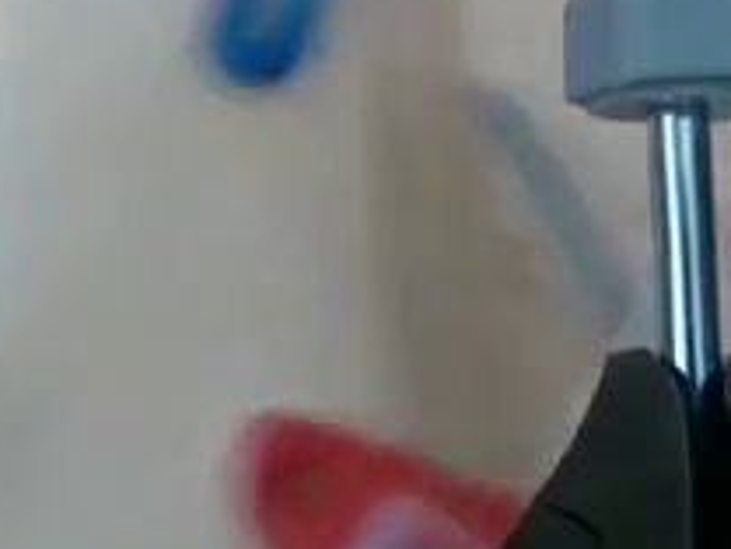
What's the distance between the spot at (582, 253) and the spot at (57, 428), in inches?
3.4

Looking at this photo, what's the depth of the spot at (582, 253), in inches?
7.5

How much further from the camera does the spot at (211, 487) appear to be than the spot at (613, 512), in inches?
4.0

Depth check: which is nearer the camera, the spot at (299, 201) or the spot at (669, 141)?
spot at (669, 141)

In three-dimensional space, how far apart are the spot at (613, 512) and the spot at (211, 487), in inches?
4.3

Is the spot at (166, 473) less than 4.5 inches from the camera?
no

What's the depth to the spot at (57, 428), in inches?
7.1

what's the real distance the spot at (166, 473) to the spot at (669, 141)
I need it in inches.
4.1

